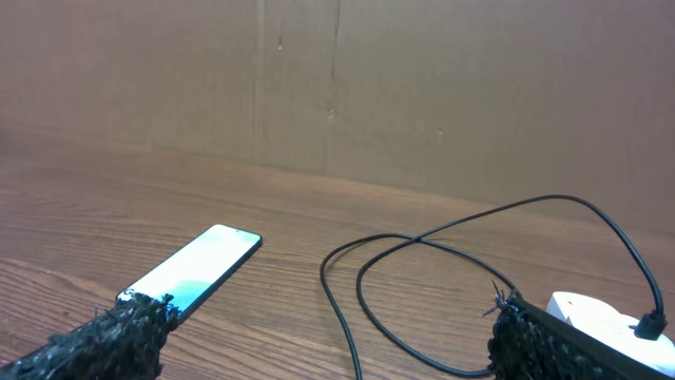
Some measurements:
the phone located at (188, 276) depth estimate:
36.7 centimetres
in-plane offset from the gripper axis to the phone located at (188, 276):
left 15.9 centimetres, then down 16.7 centimetres
